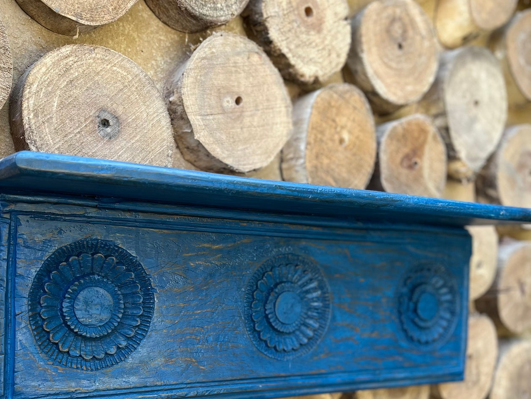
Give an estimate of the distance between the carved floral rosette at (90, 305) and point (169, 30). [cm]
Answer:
roughly 24.6 cm
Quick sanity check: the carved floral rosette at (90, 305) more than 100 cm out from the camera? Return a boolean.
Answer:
false
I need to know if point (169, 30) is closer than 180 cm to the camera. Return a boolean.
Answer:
true
